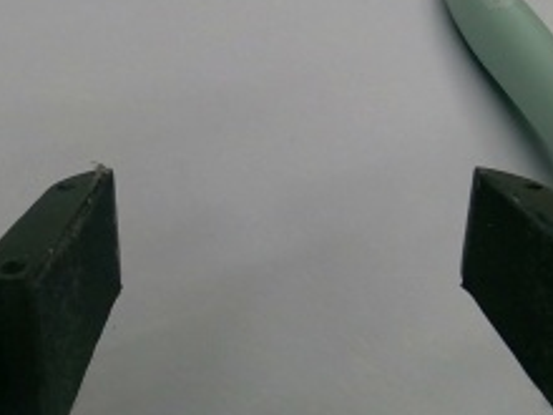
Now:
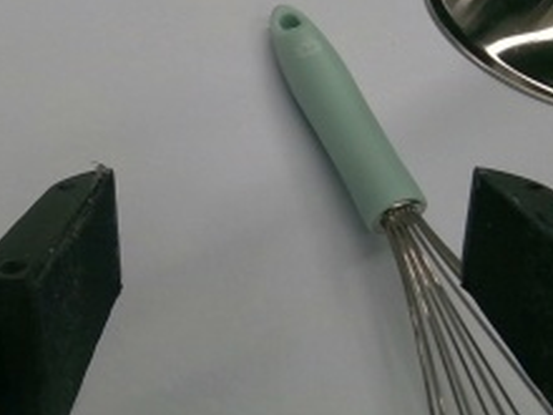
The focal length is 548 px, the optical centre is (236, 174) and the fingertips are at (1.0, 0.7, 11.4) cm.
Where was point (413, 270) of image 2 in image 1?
out of view
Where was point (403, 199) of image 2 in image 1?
out of view
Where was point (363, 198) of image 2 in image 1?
out of view
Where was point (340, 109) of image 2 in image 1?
[542, 64]
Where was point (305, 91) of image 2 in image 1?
[491, 47]
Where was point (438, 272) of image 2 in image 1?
out of view
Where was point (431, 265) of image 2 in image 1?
out of view
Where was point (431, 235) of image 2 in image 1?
out of view
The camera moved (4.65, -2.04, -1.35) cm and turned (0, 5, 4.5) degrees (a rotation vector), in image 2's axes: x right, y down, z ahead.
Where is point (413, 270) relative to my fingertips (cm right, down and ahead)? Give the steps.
In image 1: out of view, so can't triangulate
Depth: about 17.9 cm
Right of the camera = (x - centre x) * depth / focal length = (413 - 236) * 17.9 / 548 = 5.8 cm
Down from the camera = (y - centre y) * depth / focal length = (270 - 174) * 17.9 / 548 = 3.1 cm
From the fingertips = (right, down, depth) - fingertips = (5.8, 3.1, 17.9) - (1.0, 0.7, 11.4) = (4.8, 2.4, 6.5) cm
Between the fingers? no
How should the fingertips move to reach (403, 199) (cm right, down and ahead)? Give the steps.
In image 1: out of view, so can't triangulate
Depth: about 18.2 cm
Right of the camera = (x - centre x) * depth / focal length = (403 - 236) * 18.2 / 548 = 5.5 cm
Down from the camera = (y - centre y) * depth / focal length = (199 - 174) * 18.2 / 548 = 0.8 cm
From the fingertips = (right, down, depth) - fingertips = (5.5, 0.8, 18.2) - (1.0, 0.7, 11.4) = (4.5, 0.1, 6.8) cm
Between the fingers? no
